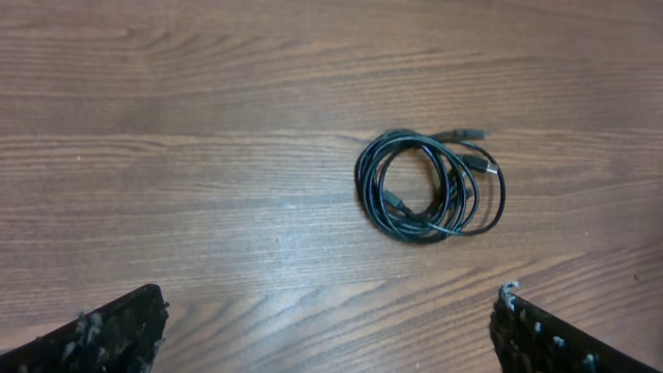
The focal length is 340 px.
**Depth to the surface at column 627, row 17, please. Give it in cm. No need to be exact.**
58 cm

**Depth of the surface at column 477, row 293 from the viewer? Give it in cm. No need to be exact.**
35 cm

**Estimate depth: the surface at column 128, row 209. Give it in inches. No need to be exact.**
12 in

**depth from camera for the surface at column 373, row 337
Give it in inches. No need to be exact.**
12 in

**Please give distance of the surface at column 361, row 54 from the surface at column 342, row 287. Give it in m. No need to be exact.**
0.28 m

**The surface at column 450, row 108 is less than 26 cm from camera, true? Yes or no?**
No

